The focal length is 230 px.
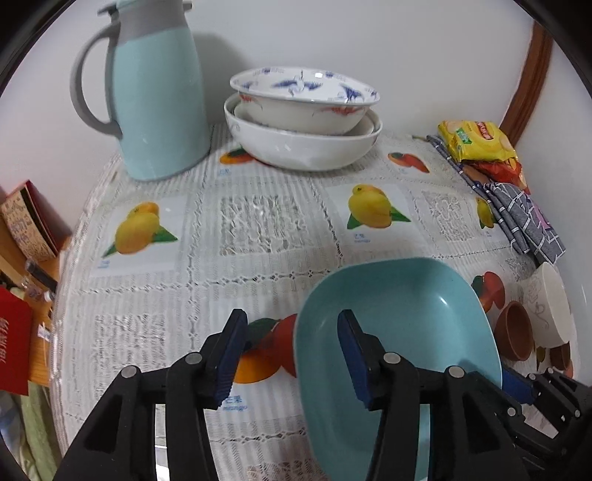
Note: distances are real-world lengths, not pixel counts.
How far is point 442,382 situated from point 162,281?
0.196 metres

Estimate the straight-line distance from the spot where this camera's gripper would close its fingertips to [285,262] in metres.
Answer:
0.065

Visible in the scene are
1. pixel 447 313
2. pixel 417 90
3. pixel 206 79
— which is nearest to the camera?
pixel 447 313

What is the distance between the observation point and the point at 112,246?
17.7cm

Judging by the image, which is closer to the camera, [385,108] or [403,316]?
[403,316]

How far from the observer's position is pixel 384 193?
9.82 inches

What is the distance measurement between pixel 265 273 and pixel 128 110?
0.222 metres

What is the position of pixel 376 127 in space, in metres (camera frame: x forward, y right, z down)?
(0.228, 0.101, -0.156)

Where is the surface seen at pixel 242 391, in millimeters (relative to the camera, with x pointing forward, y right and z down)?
(133, -34, 91)

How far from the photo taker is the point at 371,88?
0.223m

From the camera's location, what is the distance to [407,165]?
306 millimetres

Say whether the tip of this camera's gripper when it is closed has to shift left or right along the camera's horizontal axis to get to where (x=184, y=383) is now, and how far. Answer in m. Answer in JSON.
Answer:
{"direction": "left", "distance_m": 0.034}

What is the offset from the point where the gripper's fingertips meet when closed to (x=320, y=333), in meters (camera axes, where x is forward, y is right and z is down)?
(0.002, 0.018, 0.012)

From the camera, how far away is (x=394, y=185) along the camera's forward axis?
0.264 meters

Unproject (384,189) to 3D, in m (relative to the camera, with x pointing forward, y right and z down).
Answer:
(0.254, 0.112, -0.084)

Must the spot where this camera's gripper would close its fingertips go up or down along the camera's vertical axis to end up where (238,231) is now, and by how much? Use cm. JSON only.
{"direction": "up", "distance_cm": 5.9}

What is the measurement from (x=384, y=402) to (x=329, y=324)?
7.8 cm

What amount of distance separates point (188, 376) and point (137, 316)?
125 millimetres

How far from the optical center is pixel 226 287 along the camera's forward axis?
17.2 centimetres

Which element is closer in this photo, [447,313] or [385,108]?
[447,313]

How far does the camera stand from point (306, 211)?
22.1cm

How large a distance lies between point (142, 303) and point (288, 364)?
12.6 cm

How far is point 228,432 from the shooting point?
115 millimetres

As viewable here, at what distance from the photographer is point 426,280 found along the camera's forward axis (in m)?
0.151

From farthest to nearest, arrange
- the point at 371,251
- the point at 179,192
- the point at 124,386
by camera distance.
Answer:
the point at 179,192, the point at 371,251, the point at 124,386

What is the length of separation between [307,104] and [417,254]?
0.594 feet
